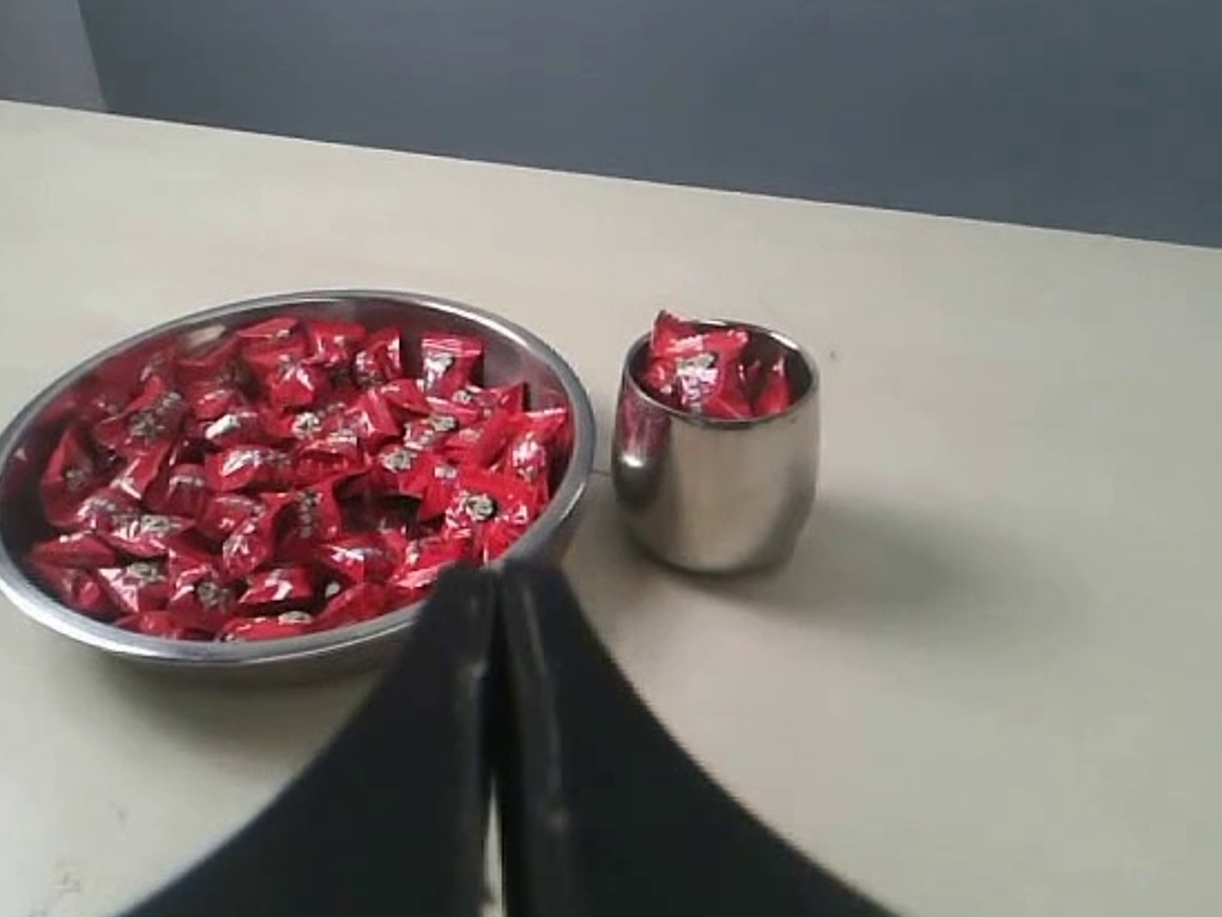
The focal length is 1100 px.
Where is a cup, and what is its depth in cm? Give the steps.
Pixel: (714, 487)
Edges: (615, 439), (817, 456)
Size in the image = √((817 − 615)² + (456 − 439)²) = 203 px
Real size ≈ 7.0 cm
Distance = focal length × real size / size in the image = 1100 × 7.0 / 203 = 37.9 cm
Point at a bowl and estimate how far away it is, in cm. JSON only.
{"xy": [7, 474], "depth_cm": 41.5}
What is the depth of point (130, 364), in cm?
47.9
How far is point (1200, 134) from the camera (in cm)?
82.0
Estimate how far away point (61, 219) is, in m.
0.699
